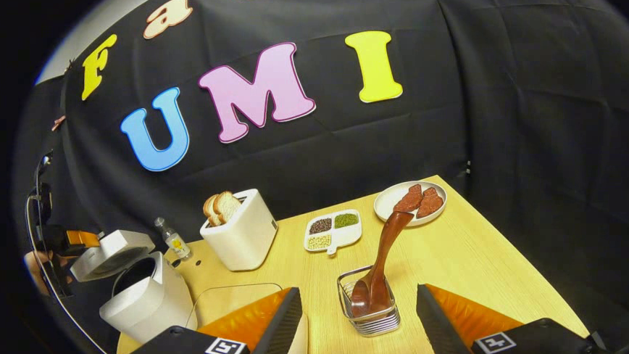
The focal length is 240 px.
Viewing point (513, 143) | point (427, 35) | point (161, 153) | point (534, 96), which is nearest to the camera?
point (534, 96)

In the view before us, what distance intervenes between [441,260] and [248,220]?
0.475m

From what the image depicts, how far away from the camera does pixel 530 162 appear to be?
0.491 m

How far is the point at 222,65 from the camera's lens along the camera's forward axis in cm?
69.0

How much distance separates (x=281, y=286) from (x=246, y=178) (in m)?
0.489

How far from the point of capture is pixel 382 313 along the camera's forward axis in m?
0.245

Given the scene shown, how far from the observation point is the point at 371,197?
0.709 m

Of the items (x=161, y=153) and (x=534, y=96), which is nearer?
(x=534, y=96)

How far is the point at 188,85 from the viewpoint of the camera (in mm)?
707

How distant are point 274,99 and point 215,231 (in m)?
0.505

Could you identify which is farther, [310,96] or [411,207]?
[310,96]

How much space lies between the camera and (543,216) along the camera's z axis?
1.491 feet

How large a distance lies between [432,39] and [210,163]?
3.253 ft

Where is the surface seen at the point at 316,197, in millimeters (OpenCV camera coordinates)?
(6, 88, 870)

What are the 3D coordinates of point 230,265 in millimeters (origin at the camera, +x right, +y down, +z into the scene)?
(-240, 266, 567)

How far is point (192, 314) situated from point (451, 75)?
46.27 inches

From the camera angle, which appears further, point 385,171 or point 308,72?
point 385,171

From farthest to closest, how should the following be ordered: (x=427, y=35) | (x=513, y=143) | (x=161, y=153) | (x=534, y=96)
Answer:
(x=161, y=153) → (x=427, y=35) → (x=513, y=143) → (x=534, y=96)

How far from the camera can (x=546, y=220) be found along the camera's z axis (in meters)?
0.442

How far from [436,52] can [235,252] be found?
100.2 centimetres

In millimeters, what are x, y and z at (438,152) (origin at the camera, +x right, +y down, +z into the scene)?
(483, -115, 811)

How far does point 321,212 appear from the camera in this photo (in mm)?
736

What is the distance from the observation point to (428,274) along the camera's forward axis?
0.358m
